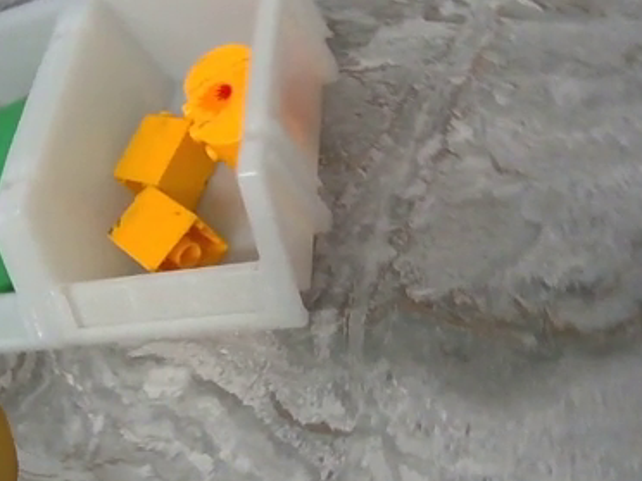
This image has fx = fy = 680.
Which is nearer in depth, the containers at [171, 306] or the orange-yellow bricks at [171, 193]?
The containers
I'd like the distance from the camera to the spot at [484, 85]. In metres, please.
0.317 m
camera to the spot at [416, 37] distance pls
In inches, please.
13.7 in
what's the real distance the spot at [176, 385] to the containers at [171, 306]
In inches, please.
1.9 in
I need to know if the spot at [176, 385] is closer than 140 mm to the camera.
Nope
